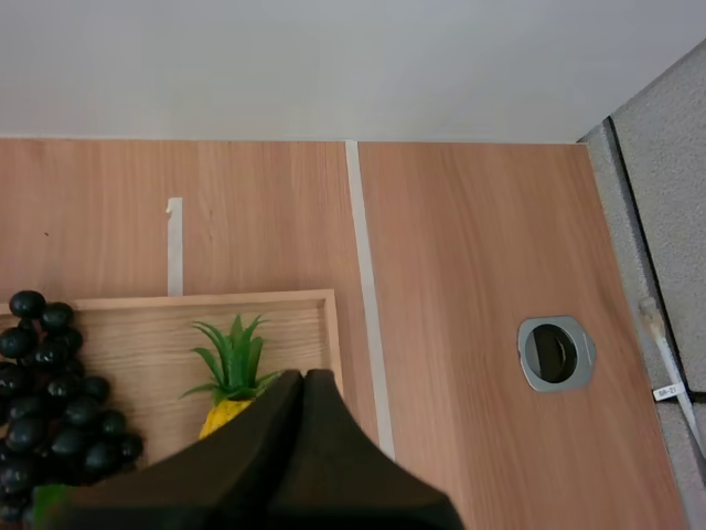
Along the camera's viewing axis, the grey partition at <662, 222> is 15.5 in out.
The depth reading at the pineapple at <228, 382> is 11.6 in.
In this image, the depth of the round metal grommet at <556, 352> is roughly 16.0 in.
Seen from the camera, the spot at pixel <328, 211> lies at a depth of 15.7 in.
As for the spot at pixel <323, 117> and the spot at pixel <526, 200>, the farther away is the spot at pixel <526, 200>.
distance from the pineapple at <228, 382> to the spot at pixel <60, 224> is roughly 8.0 in
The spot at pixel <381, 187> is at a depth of 16.3 in.
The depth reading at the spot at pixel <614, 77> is 14.5 in.
